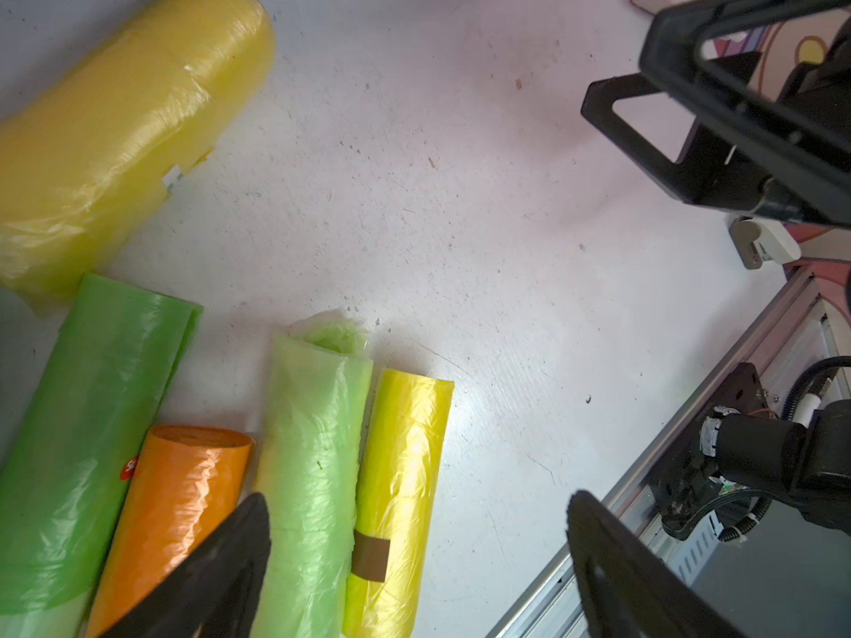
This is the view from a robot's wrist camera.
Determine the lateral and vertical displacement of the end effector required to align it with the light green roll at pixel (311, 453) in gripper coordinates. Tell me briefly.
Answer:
Move the gripper 5 cm left and 4 cm down.
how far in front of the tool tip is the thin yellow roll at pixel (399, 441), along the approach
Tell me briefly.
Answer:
Roughly 8 cm ahead of the tips.
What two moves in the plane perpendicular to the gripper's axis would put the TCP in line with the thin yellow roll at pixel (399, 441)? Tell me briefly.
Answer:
Move 1 cm left and 5 cm down.
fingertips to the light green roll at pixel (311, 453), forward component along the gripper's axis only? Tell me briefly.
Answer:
Roughly 5 cm ahead of the tips.
